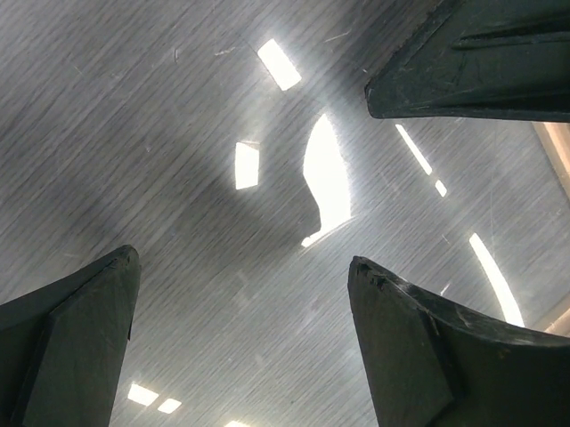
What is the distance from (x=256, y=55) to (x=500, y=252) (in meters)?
0.17

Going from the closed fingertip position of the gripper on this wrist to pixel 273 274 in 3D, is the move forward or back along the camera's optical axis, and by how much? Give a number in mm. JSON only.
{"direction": "forward", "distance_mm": 32}

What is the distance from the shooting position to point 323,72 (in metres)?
0.16

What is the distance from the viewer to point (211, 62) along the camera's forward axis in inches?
5.80

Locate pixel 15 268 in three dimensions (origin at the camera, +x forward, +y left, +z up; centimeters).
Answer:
(14.4, 10.8, -2.2)

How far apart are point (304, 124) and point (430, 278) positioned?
10.9cm

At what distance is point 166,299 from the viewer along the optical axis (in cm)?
16.8

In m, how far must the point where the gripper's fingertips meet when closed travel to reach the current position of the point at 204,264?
0.03

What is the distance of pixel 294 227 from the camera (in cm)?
17.7

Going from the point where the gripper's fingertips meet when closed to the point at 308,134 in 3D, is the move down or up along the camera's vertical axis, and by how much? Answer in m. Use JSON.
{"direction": "up", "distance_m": 0.053}

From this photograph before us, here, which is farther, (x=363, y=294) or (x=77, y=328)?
(x=363, y=294)

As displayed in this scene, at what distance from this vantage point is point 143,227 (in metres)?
0.16

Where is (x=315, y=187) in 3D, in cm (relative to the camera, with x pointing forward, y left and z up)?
(17.6, -1.3, 1.2)

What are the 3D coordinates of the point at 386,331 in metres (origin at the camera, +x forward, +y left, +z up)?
(0.112, -0.028, -0.034)

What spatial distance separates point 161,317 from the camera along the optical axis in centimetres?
16.9

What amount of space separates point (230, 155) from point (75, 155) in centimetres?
6.0

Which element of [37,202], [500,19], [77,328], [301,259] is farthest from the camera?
[301,259]

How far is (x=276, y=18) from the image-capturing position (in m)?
0.15

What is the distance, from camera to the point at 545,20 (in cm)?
11.4

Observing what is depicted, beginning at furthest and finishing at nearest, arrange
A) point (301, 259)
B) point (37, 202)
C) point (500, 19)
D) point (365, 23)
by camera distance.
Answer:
point (301, 259)
point (365, 23)
point (37, 202)
point (500, 19)

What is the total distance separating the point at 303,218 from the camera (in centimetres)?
17.8

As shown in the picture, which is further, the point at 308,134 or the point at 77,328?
the point at 308,134

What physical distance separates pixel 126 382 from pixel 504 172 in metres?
0.21

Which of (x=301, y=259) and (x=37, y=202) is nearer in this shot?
(x=37, y=202)

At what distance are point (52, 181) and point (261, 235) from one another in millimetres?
88

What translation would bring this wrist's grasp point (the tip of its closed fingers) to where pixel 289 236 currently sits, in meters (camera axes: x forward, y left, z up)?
(0.030, -0.018, 0.008)

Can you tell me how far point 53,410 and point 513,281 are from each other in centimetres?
23.3
